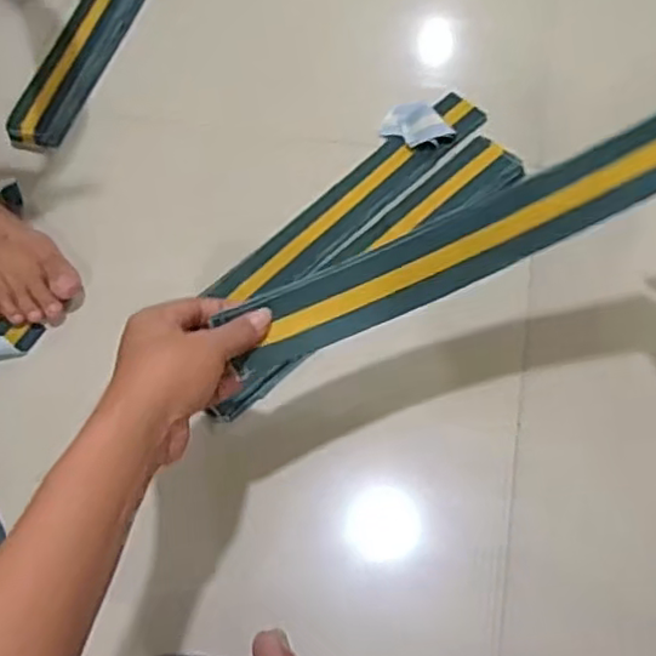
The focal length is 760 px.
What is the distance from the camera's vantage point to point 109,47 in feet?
2.948

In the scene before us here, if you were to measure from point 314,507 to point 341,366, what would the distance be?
0.125 meters

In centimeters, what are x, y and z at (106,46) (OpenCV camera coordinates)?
(-26.3, -33.4, 89.5)

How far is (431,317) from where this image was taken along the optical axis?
72.0 centimetres

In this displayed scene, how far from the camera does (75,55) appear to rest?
34.38 inches

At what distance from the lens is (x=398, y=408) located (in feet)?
2.225

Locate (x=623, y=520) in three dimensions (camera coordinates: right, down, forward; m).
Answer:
(0.247, 0.161, 0.640)

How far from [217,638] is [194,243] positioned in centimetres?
38.8

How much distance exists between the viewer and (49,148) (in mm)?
825

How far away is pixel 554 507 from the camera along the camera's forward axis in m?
0.645

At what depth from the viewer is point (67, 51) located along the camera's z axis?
870 millimetres

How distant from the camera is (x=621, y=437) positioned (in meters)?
0.659

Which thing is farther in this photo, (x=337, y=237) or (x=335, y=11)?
(x=335, y=11)

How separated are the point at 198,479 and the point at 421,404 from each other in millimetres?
202

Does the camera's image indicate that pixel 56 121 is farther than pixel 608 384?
Yes

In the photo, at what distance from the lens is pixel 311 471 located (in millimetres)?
657

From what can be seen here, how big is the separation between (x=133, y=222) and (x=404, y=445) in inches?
14.61

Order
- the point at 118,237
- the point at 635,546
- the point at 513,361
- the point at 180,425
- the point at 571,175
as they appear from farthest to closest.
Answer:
the point at 118,237 > the point at 513,361 > the point at 635,546 > the point at 571,175 > the point at 180,425

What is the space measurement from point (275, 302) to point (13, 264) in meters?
0.309

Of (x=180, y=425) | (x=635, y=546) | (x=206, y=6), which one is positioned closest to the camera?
(x=180, y=425)

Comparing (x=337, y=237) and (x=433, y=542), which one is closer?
(x=433, y=542)

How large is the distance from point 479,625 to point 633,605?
0.125 meters

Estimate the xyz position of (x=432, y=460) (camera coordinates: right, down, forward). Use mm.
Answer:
(90, 113, 659)
